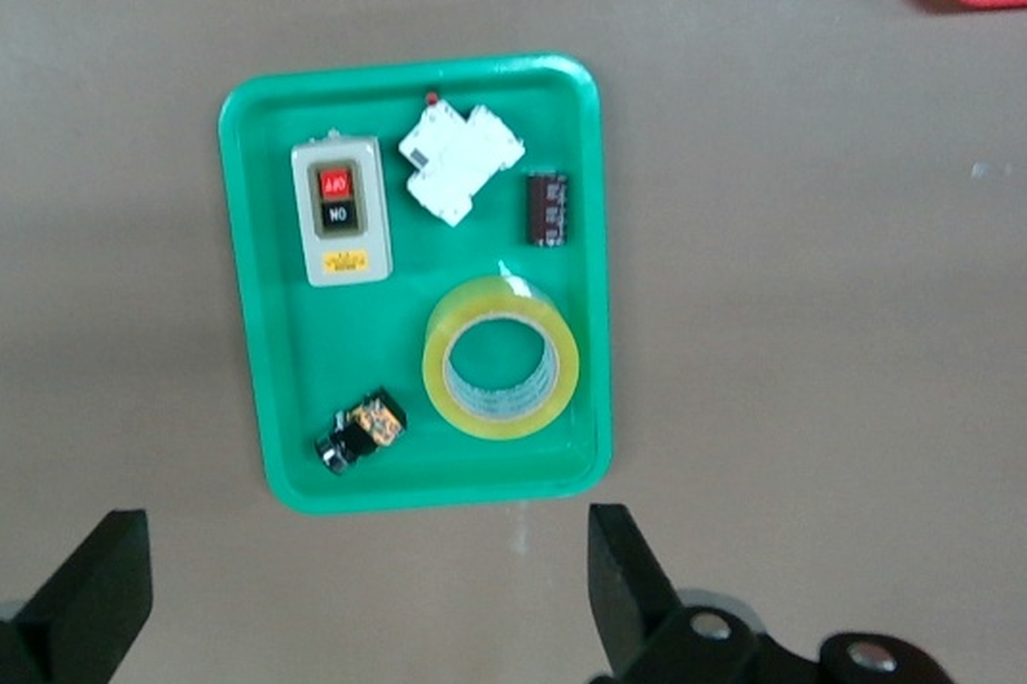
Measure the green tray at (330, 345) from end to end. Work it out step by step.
Physical size ≈ 33.1 cm
Edge pixels: (405, 66), (440, 503)
Apparent size = √((440 − 405)² + (503 − 66)²) = 438 px
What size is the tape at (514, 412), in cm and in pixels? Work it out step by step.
Physical size ≈ 11.8 cm
Edge pixels: (501, 276), (501, 439)
Apparent size = 439 − 276 = 163 px
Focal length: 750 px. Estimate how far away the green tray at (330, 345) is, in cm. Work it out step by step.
Depth = focal length × physical size / apparent size = 750 × 33.1 / 438 = 56.7 cm
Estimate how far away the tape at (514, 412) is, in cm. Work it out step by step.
Depth = focal length × physical size / apparent size = 750 × 11.8 / 163 = 54.3 cm
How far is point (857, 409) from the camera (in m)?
0.585
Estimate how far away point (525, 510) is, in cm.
60.5
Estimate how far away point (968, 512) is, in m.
0.603
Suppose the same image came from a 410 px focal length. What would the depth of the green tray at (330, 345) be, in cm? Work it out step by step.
Depth = focal length × physical size / apparent size = 410 × 33.1 / 438 = 31.0 cm
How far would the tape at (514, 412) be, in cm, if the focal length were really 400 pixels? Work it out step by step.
Depth = focal length × physical size / apparent size = 400 × 11.8 / 163 = 29.0 cm
